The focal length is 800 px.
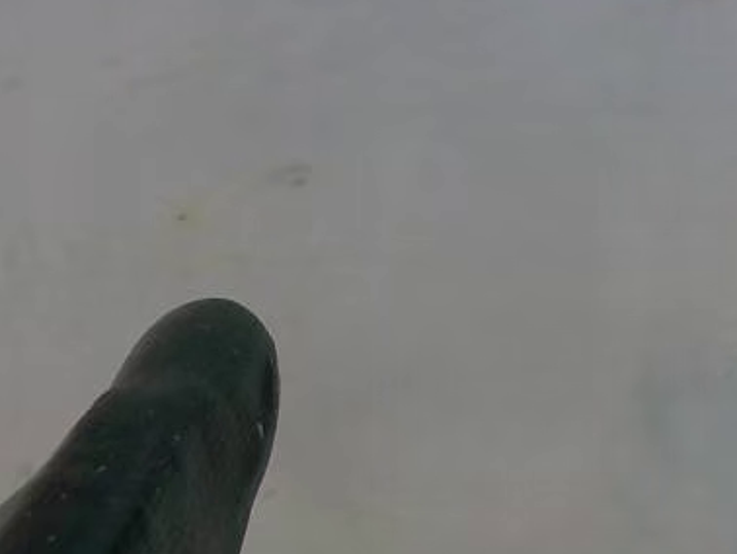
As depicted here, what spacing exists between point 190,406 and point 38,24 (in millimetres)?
446

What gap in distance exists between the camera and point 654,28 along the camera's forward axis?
18.65 inches

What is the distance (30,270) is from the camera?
53.6 cm

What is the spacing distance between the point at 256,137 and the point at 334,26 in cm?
8.3

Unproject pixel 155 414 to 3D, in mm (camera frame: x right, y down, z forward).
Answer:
(-20, 13, 76)

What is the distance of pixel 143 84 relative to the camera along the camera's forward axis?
19.05 inches

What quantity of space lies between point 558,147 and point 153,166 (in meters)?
0.25

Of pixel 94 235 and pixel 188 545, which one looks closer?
pixel 188 545

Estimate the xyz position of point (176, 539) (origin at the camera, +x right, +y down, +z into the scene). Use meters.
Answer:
(-0.016, 0.023, 0.070)

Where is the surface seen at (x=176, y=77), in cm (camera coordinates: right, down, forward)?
(-10.9, -11.5, 48.2)

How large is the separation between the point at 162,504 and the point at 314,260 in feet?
1.54

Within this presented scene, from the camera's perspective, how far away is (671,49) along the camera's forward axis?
480mm

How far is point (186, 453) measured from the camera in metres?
0.07

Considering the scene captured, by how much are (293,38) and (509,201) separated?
0.561 feet

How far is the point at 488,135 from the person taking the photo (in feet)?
1.66

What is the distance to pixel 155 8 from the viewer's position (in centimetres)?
46.2

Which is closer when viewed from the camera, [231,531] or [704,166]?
[231,531]

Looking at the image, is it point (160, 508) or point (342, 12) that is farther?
point (342, 12)

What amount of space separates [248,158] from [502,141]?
0.522 feet

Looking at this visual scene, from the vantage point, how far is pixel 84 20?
1.528 ft

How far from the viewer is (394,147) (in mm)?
506
